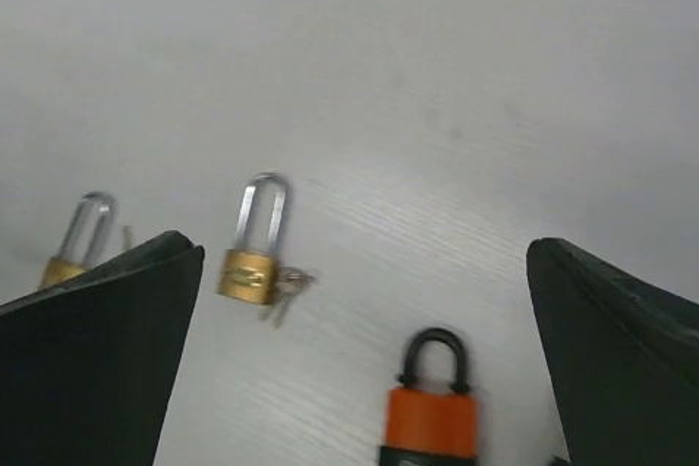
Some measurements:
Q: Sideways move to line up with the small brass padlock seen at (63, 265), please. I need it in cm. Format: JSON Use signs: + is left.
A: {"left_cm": 19.1}
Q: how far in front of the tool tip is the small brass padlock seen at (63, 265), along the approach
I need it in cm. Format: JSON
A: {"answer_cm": 10.5}
